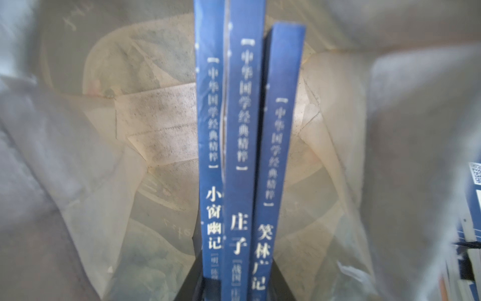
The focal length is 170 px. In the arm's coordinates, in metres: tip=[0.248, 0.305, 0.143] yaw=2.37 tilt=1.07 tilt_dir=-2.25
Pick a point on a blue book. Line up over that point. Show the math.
Blue book: at (276, 145)
Going straight down, the gripper lands at: (235, 252)
Gap right in the image ≈ 0.023 m
Gap up in the image ≈ 0.021 m
Image right, in the arm's axes = (cos(yaw), sin(yaw)) = (cos(2.37), sin(2.37)) = (-0.717, 0.697)
Image up, in the arm's axes = (-sin(yaw), cos(yaw)) = (-0.697, -0.717)
Move = gap right × image right + gap up × image up = 0.023 × (-0.717, 0.697) + 0.021 × (-0.697, -0.717) = (-0.031, 0.001) m
Goal = tip + move = (0.248, 0.305) + (-0.031, 0.001) = (0.217, 0.306) m
Length of the move = √((-0.031)² + 0.001²) = 0.031 m
Already lined up (within 0.02 m)? 0.031 ≥ 0.02, so no
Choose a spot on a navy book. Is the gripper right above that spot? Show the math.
Navy book: at (206, 43)
Going straight down, the gripper lands at: (235, 252)
Gap right in the image ≈ 0.004 m
Gap up in the image ≈ 0.042 m
Image right, in the arm's axes = (cos(yaw), sin(yaw)) = (cos(2.37), sin(2.37)) = (-0.717, 0.697)
Image up, in the arm's axes = (-sin(yaw), cos(yaw)) = (-0.697, -0.717)
Move = gap right × image right + gap up × image up = 0.004 × (-0.717, 0.697) + 0.042 × (-0.697, -0.717) = (-0.032, -0.027) m
Goal = tip + move = (0.248, 0.305) + (-0.032, -0.027) = (0.216, 0.278) m
Length of the move = √((-0.032)² + (-0.027)²) = 0.042 m
Lined up (within 0.02 m)? 0.042 ≥ 0.02, so no
